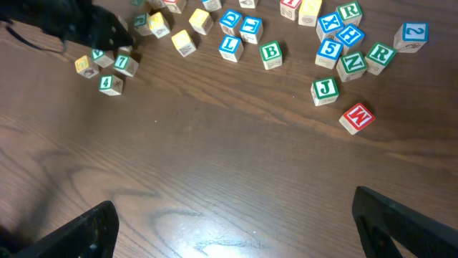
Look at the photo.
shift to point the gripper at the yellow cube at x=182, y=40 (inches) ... left by 3.3, then up by 1.6
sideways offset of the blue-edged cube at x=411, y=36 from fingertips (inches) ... right by 10.1
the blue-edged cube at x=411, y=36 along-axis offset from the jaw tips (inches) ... 10.9
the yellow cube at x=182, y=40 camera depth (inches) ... 16.6
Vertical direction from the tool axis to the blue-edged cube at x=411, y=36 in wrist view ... up
